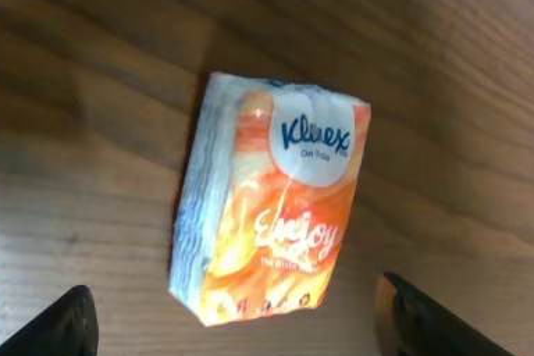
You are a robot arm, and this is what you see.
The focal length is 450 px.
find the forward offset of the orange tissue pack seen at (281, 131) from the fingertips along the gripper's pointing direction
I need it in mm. Along the gripper's pointing direction, the orange tissue pack seen at (281, 131) lies ahead of the fingertips by 44 millimetres.
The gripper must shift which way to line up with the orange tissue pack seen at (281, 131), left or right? To grasp the orange tissue pack seen at (281, 131), the jaws have to slide right.
